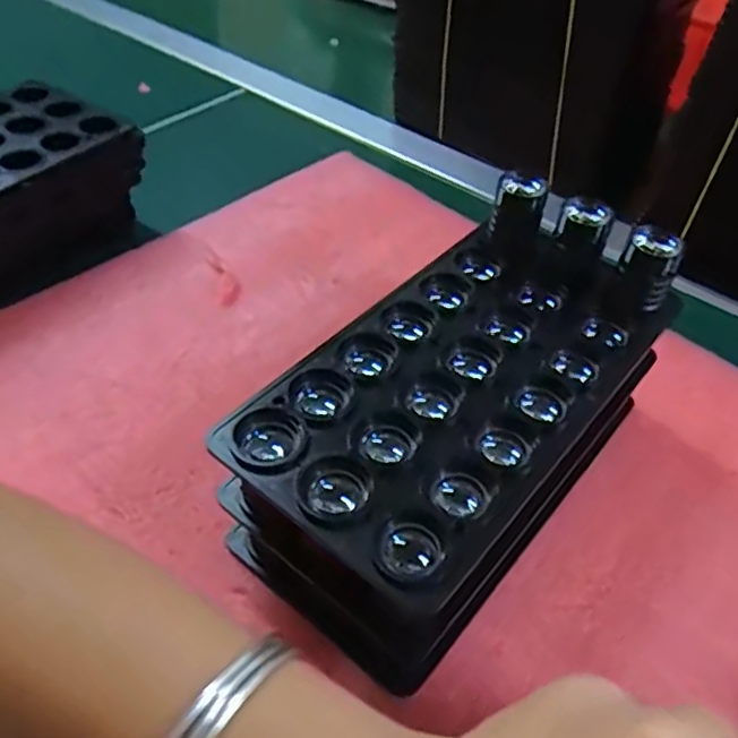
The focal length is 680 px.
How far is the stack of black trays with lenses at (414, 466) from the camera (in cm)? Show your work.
Edges: (603, 204), (294, 609)
Actual span ~ 21.0 cm
Span in pixels = sqrt((603 - 294)**2 + (609 - 204)**2) = 509 px
Depth = focal length * actual span / span in pixels = 680 * 21.0 / 509 = 28.1 cm
